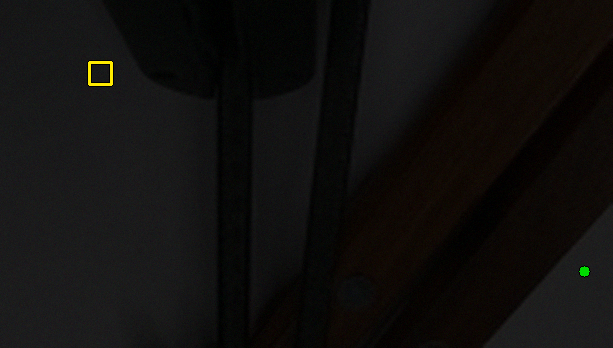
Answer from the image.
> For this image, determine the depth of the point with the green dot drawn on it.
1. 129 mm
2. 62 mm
1
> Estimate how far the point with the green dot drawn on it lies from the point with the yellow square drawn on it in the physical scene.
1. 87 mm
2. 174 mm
1
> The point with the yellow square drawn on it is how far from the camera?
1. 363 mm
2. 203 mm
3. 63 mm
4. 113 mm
4
